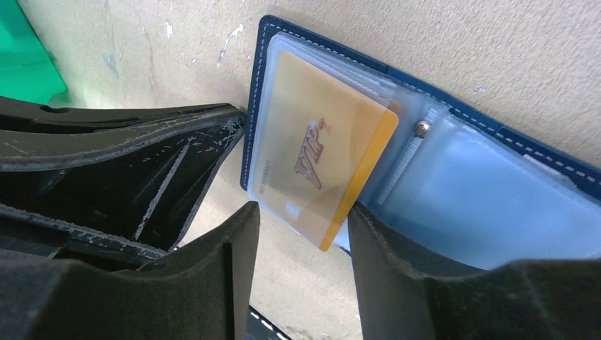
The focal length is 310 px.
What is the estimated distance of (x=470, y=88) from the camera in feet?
0.34

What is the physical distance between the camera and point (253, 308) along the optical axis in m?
0.29

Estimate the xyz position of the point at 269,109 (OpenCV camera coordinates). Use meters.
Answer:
(-0.016, -0.029, 0.137)

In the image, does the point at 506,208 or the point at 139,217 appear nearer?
the point at 506,208

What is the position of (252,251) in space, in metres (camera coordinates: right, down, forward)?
(-0.022, 0.031, 0.124)

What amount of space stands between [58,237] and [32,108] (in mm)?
52

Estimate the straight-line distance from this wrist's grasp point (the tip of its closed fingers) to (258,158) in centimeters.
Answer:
3.3

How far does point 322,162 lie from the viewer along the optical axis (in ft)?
0.43

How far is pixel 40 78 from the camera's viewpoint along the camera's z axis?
274 mm

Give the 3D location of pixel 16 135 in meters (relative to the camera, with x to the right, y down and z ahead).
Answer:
(-0.092, -0.013, 0.097)

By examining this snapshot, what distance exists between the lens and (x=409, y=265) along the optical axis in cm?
7.3

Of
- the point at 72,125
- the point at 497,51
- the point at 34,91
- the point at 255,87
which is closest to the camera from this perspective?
the point at 497,51

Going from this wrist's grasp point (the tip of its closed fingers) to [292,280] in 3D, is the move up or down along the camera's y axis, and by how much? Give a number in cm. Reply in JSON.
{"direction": "down", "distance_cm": 6.2}

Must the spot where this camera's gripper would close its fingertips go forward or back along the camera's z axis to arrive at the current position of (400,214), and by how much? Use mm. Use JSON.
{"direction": "back", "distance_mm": 23}

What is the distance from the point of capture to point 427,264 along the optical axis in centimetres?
7.3

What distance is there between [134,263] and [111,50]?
165mm

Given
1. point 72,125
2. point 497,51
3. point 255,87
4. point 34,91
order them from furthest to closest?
point 34,91
point 255,87
point 72,125
point 497,51

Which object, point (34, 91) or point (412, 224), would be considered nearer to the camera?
point (412, 224)

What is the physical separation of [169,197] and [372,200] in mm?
95

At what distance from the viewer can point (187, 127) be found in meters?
0.14

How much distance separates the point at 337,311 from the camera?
213 millimetres

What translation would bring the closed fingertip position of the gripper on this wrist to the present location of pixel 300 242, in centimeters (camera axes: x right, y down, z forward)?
(-0.2, 2.8, 4.9)

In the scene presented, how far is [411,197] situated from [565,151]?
50mm

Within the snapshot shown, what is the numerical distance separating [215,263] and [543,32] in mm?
110

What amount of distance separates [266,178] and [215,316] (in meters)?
0.09

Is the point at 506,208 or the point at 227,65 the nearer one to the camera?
the point at 506,208

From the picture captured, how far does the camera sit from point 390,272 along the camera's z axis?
0.239ft
